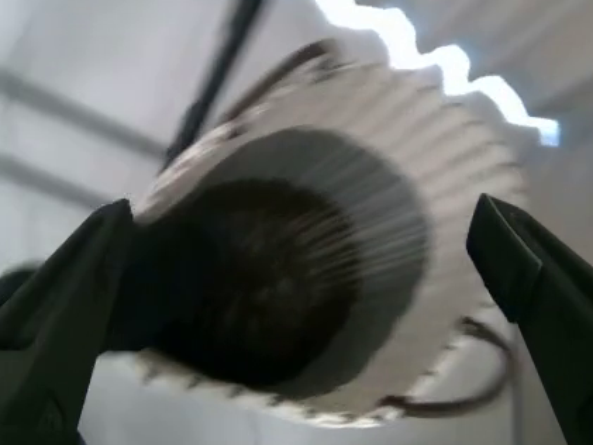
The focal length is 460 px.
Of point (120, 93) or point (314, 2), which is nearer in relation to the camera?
point (120, 93)

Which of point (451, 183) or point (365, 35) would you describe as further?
point (365, 35)

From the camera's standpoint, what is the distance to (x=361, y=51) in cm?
113.8

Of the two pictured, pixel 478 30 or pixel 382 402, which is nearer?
pixel 382 402

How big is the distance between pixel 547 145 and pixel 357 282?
80.6 centimetres

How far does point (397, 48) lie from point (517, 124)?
0.421 metres

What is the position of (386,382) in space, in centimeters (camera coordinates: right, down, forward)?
(9.0, 16.1, 46.9)

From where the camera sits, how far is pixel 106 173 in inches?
31.03

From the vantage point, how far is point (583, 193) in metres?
1.117

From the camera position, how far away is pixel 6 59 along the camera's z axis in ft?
2.511

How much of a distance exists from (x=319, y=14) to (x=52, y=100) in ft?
2.135

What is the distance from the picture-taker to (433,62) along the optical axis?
4.043 ft

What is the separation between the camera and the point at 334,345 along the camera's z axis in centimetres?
69.5

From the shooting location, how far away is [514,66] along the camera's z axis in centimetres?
123.7

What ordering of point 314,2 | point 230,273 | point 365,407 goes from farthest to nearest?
point 314,2, point 230,273, point 365,407

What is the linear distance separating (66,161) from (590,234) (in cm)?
111.2

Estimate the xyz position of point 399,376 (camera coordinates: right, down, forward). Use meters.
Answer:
(0.102, 0.154, 0.464)

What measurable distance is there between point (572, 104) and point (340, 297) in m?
0.930

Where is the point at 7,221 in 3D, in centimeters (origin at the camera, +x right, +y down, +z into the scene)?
(-46.4, -0.1, 70.1)

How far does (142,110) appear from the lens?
85.1 cm

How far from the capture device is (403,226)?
72.7cm

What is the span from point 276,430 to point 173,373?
51.7cm

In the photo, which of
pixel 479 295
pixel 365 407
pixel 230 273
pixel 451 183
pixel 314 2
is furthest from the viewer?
pixel 314 2
